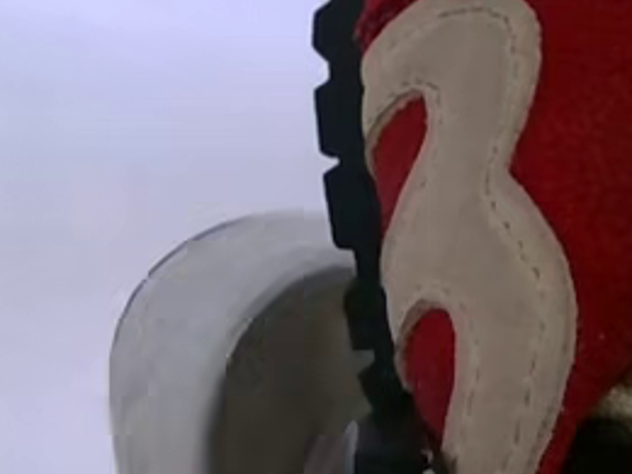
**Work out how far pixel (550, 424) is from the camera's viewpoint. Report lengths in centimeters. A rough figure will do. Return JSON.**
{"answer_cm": 7}

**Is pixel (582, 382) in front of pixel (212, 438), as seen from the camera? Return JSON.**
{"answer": true}

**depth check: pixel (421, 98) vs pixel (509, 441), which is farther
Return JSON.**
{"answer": "pixel (421, 98)"}

